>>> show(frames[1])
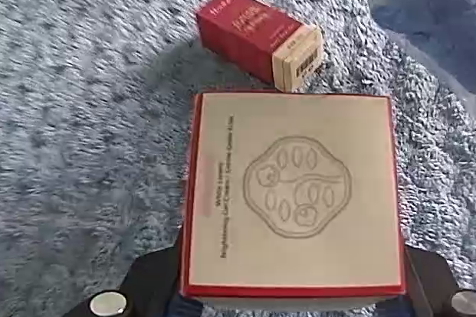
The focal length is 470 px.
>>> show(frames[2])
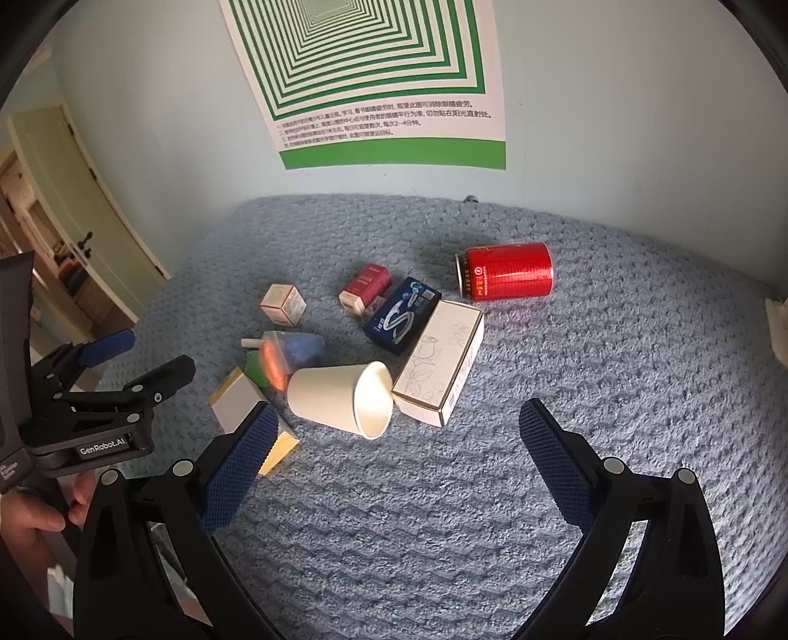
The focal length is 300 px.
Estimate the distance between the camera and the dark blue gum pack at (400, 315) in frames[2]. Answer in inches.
13.5

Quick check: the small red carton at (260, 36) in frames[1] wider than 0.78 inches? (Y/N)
Y.

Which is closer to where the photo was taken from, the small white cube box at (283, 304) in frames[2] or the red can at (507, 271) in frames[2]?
red can

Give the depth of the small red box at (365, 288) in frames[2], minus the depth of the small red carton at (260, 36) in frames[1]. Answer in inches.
4.9

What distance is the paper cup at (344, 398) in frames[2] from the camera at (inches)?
9.6

